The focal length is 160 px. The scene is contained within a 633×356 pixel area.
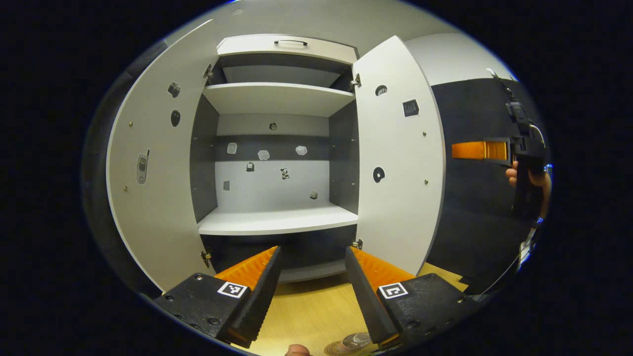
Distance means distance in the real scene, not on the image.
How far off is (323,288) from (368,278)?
498 mm

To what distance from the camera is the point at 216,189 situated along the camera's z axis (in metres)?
0.548

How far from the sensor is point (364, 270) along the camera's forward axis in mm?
96

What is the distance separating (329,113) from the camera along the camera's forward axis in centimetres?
59.3

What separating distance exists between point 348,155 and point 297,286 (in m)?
0.555

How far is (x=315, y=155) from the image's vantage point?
0.644 m

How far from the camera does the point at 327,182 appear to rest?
675 millimetres

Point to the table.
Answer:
(306, 306)

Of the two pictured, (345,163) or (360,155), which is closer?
(360,155)

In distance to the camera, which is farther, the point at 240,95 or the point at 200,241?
the point at 240,95

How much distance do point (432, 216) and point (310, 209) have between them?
0.401m

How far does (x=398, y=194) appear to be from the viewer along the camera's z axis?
0.919ft

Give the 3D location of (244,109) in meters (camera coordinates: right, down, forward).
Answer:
(-0.269, -0.307, 0.498)

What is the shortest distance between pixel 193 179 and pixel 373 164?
46.1cm

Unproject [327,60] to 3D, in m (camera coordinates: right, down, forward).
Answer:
(0.039, -0.469, 0.393)

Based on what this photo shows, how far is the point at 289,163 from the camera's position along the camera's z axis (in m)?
0.619

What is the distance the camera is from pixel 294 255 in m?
0.489

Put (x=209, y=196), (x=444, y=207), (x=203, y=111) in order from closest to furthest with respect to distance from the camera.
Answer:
(x=203, y=111)
(x=209, y=196)
(x=444, y=207)

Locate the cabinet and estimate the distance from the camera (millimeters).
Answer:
[277,148], 596 millimeters
